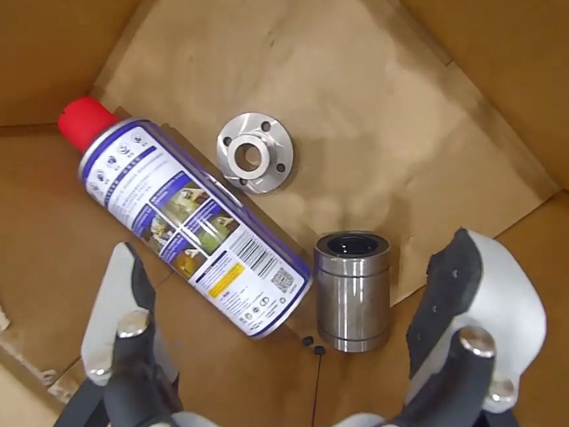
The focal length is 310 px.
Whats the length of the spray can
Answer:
Around 19.7 cm, longest side.
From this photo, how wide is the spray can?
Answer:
Around 5.9 cm across.
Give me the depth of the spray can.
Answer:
Somewhere near 18.4 cm.
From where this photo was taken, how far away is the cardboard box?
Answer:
Roughly 19.2 cm.
